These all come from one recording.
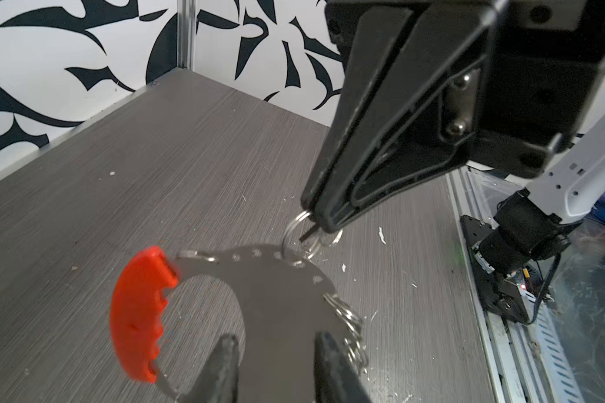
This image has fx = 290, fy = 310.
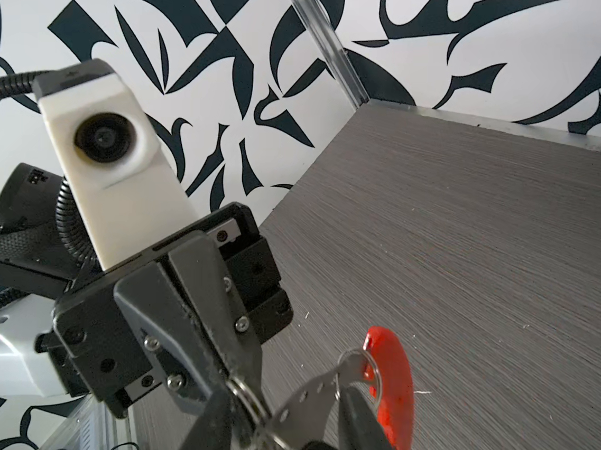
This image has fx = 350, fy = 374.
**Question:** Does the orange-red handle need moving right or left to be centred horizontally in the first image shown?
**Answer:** right

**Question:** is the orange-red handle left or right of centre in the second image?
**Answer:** right

